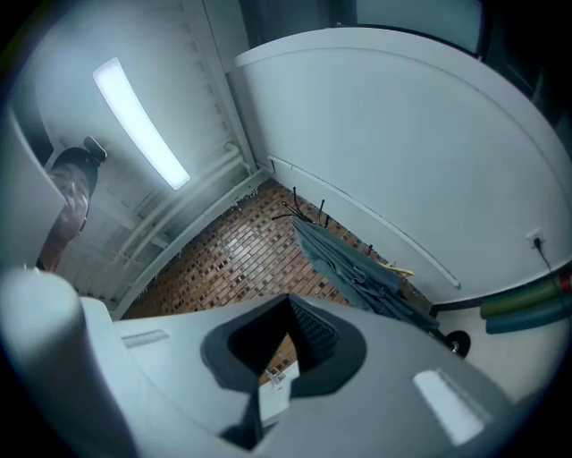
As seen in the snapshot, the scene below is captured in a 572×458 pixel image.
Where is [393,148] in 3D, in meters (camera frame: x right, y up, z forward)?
(0.552, 0.426, 0.537)

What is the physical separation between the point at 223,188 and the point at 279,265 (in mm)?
1459

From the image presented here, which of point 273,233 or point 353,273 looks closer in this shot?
point 353,273

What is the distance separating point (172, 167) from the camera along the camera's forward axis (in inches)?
35.01

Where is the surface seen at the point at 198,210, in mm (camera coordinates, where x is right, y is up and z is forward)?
(-1332, 293, 1790)

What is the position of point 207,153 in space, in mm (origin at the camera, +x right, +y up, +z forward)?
(-992, 949, 1391)

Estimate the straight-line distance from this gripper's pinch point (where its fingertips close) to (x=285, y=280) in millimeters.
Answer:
1129

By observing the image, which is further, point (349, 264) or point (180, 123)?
point (180, 123)

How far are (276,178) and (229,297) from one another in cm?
150.4

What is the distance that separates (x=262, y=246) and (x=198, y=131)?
148.6 centimetres

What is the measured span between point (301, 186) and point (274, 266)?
34.86 inches

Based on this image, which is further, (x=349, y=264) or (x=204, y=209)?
(x=204, y=209)

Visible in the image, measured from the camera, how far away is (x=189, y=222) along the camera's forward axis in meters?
1.78

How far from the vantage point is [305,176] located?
1.27 m

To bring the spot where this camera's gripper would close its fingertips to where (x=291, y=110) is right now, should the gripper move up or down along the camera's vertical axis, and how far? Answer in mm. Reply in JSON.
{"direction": "up", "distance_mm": 937}

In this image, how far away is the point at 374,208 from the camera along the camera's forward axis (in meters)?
0.91

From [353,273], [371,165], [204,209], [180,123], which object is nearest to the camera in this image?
[353,273]

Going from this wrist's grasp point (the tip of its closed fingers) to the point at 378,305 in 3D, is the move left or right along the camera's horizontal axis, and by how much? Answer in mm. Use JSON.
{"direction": "right", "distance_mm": 391}

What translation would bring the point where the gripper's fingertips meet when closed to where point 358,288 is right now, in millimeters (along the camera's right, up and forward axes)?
(319, -204, 424)

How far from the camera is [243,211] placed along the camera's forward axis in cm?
157.7

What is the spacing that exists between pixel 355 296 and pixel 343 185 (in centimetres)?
81.0

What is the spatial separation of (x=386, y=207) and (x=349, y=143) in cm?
50.0

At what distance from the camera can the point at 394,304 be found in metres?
0.45

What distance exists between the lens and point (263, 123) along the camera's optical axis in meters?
1.12

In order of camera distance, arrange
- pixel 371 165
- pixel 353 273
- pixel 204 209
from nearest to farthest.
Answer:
pixel 353 273 → pixel 371 165 → pixel 204 209

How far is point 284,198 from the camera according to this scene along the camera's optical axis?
1608 millimetres

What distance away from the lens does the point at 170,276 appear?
4.147ft
